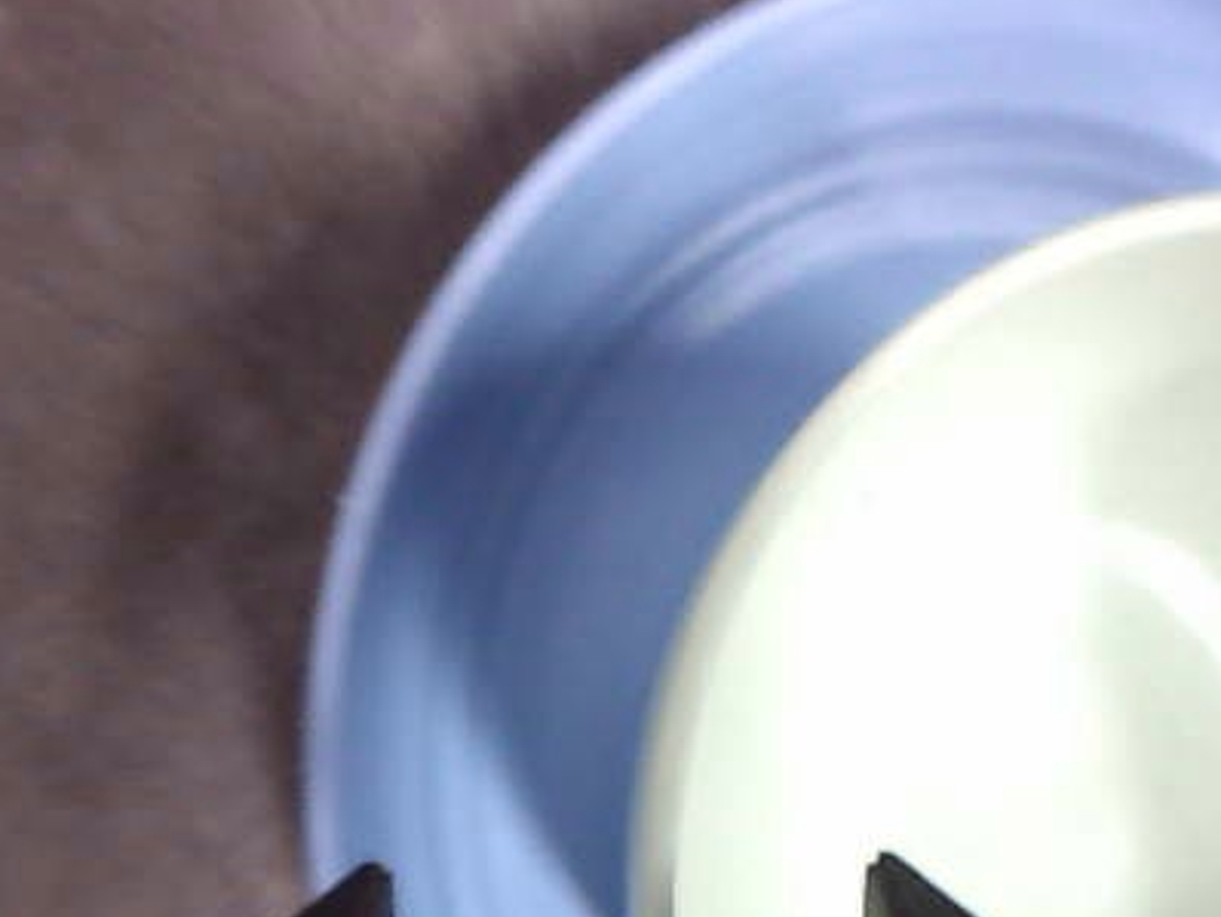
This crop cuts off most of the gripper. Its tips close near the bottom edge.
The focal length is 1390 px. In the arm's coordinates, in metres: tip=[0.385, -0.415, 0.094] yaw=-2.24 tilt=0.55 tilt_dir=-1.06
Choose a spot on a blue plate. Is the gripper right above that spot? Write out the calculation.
Blue plate: at (900, 118)
Where the gripper would land: (621, 892)
Gap right in the image ≈ 0.042 m
Gap up in the image ≈ 0.095 m
Image right, in the arm's axes = (cos(yaw), sin(yaw)) = (cos(-2.24), sin(-2.24)) = (-0.620, -0.784)
Image up, in the arm's axes = (-sin(yaw), cos(yaw)) = (0.784, -0.620)
Move = gap right × image right + gap up × image up = 0.042 × (-0.620, -0.784) + 0.095 × (0.784, -0.620) = (0.048, -0.092) m
Target = tip + move = (0.385, -0.415) + (0.048, -0.092) = (0.433, -0.507) m
Distance to move = √(0.048² + (-0.092)²) = 0.104 m
Lined up (within 0.02 m)? 0.104 ≥ 0.02, so no
